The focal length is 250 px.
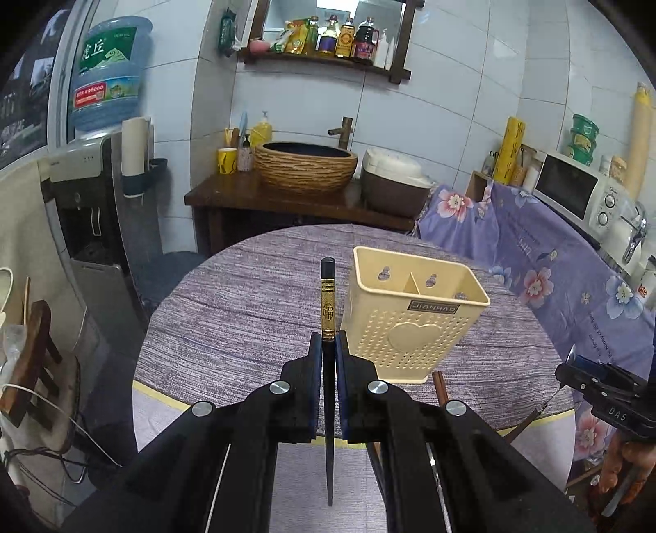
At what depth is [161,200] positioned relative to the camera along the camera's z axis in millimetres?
770

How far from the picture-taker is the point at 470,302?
0.697 feet

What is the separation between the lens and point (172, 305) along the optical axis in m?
0.337

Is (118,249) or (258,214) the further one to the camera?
(258,214)

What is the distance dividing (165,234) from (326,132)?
83.7 centimetres

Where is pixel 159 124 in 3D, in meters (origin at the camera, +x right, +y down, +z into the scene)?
(-0.581, -0.517, 0.600)

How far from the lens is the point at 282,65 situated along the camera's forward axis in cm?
81.8

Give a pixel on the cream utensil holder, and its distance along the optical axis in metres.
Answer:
(414, 324), 0.229 metres

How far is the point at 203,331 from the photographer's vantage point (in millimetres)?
317

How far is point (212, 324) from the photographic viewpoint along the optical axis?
0.330 meters

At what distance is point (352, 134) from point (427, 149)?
15.17 inches

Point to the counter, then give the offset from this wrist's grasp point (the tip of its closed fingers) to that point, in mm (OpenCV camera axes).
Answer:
(246, 312), offset (-123, 21, 231)

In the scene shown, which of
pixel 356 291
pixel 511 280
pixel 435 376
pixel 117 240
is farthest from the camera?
pixel 511 280

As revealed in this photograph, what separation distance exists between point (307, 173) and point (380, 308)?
0.635 m

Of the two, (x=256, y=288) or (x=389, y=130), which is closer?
(x=256, y=288)

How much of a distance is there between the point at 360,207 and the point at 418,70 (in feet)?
2.635

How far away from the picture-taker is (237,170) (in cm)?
97.7

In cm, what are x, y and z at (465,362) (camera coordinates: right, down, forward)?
(21.8, 13.9, 33.9)

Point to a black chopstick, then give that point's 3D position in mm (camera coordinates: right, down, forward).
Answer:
(327, 304), at (-1, 13, 112)

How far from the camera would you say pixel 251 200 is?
0.745 m
